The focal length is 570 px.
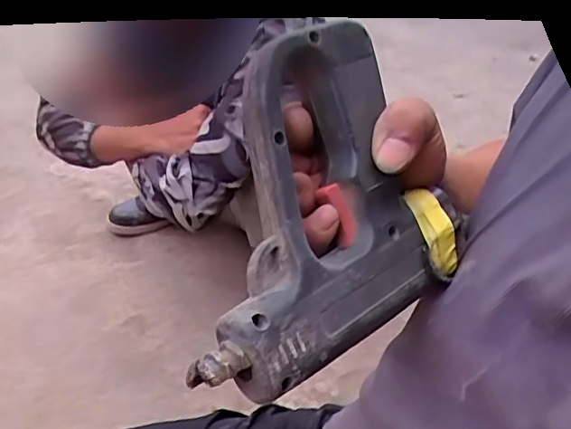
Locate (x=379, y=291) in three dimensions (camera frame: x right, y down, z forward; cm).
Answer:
(5.0, 4.1, 30.4)

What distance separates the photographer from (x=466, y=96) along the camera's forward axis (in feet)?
5.45

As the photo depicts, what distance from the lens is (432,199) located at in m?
0.34

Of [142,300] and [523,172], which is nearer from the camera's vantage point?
[523,172]

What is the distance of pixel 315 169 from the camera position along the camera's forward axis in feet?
1.11

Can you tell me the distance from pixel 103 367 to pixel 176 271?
0.820 feet

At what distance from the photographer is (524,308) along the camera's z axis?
27.7cm

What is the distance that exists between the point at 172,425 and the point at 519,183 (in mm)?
478

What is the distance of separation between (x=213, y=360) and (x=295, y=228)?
7.5cm

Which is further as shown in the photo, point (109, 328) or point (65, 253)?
point (65, 253)

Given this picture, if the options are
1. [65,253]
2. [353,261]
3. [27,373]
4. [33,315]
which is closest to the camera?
[353,261]

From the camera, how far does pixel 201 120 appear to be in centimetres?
80.0

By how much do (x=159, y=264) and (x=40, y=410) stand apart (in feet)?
1.19

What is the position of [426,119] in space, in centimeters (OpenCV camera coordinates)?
(7.8, -5.2, 31.9)

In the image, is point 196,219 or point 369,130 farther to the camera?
point 196,219

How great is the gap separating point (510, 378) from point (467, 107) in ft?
4.81

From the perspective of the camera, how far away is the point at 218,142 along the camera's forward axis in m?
0.76

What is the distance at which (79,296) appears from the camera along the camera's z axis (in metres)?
1.16

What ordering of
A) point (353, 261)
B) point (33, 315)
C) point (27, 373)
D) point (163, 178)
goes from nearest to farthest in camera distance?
point (353, 261) → point (163, 178) → point (27, 373) → point (33, 315)

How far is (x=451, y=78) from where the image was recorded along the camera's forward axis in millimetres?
1714

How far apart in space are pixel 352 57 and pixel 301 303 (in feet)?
0.45

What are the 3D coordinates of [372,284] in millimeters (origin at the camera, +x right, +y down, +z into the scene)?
(46, 37, 302)

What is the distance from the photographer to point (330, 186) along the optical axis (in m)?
0.31
